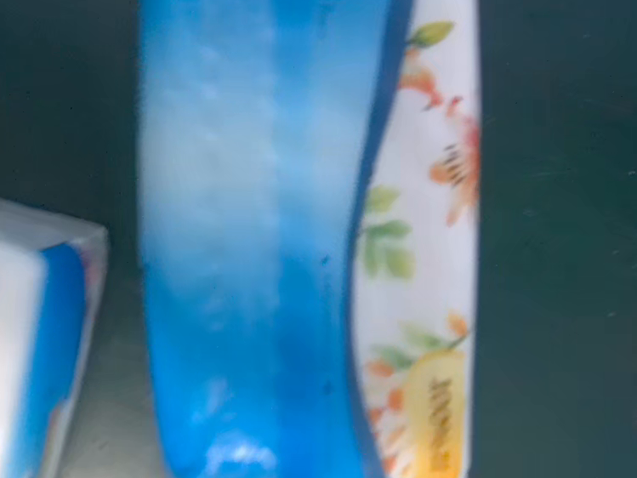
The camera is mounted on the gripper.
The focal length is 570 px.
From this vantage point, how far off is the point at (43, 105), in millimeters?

About 185 millimeters.

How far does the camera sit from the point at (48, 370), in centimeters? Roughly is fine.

About 12 centimeters from the camera.

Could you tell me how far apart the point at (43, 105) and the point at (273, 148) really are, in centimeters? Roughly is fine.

roughly 11 centimeters

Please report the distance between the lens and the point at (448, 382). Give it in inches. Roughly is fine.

About 5 inches.

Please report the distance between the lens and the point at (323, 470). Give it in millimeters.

That's 125 millimeters.

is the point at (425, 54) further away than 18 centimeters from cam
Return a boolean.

false

